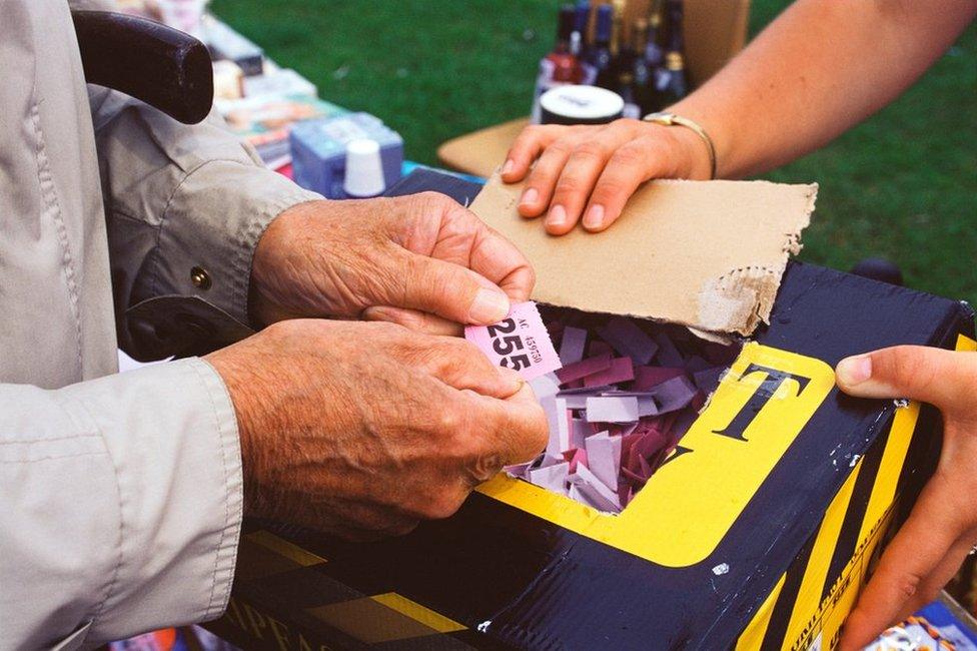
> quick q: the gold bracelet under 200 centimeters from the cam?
yep
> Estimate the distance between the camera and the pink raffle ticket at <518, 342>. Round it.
Close to 77 centimeters.
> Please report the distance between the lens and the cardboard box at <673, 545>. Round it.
Roughly 68 centimeters from the viewpoint.
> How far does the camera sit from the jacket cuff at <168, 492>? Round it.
The jacket cuff at <168, 492> sits about 65 centimeters away.
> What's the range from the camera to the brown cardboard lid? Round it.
It's roughly 83 centimeters from the lens.
